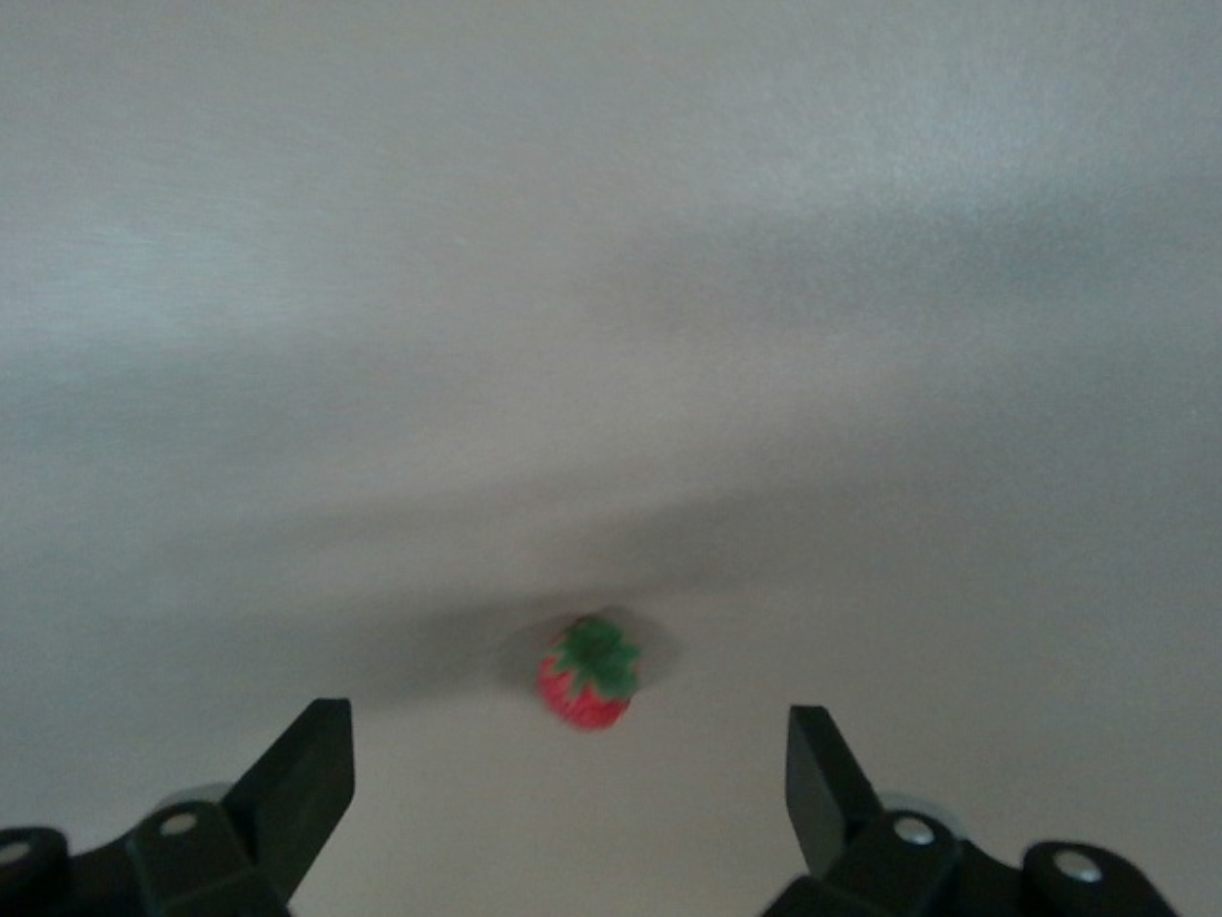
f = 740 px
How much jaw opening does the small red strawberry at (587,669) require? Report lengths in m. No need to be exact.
0.03m

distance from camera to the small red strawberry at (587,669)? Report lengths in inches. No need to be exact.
9in

